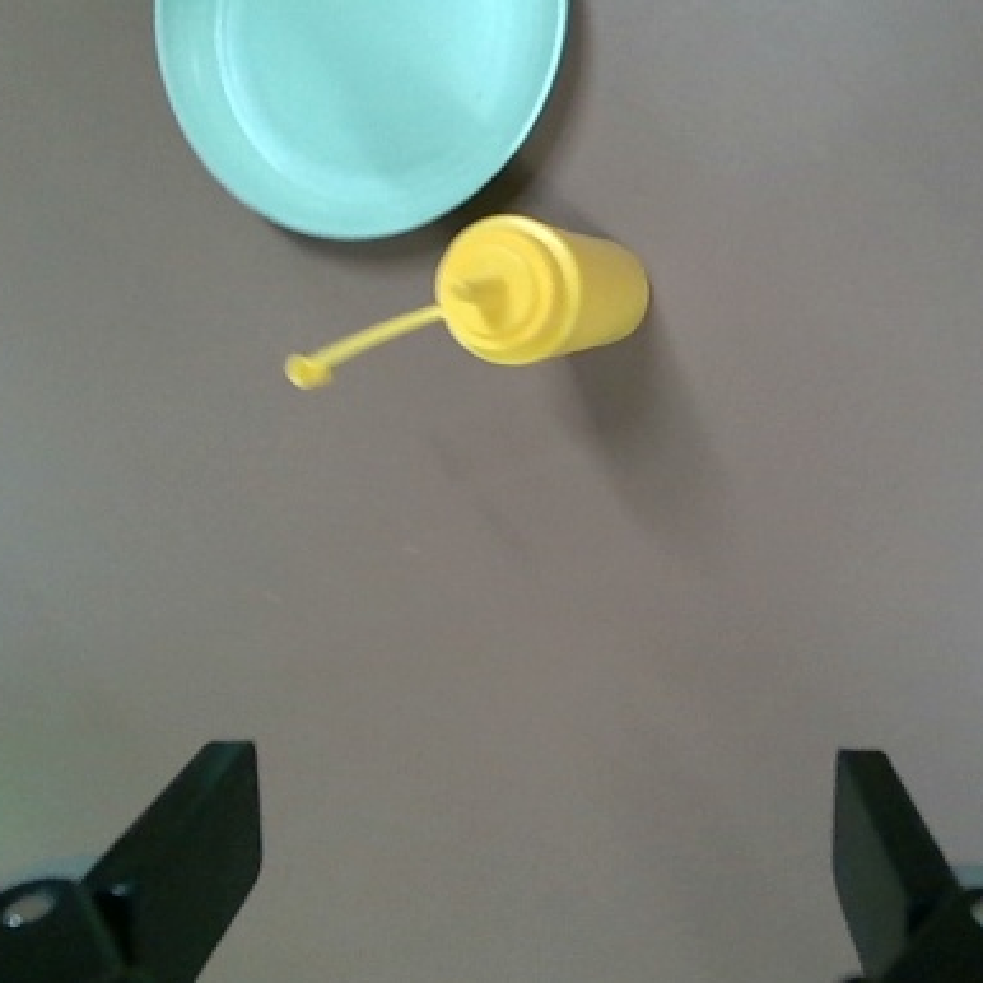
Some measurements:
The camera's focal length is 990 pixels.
In the left-right direction, the yellow squeeze bottle is displaced from the claw by 0.017 meters to the left.
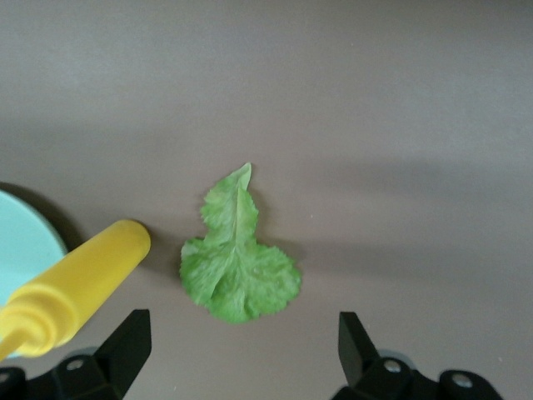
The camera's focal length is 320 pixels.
In the left-right direction, the yellow squeeze bottle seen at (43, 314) is displaced from the claw by 0.127 meters to the left.
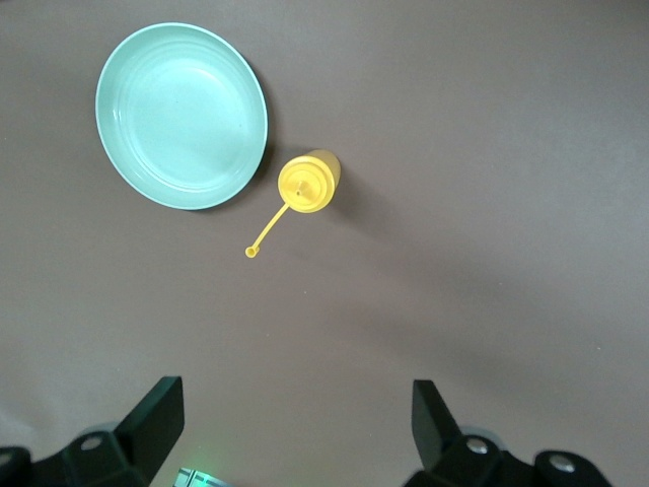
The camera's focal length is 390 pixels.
In the left-right direction, the plate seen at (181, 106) is displaced from the claw by 0.154 meters to the left.
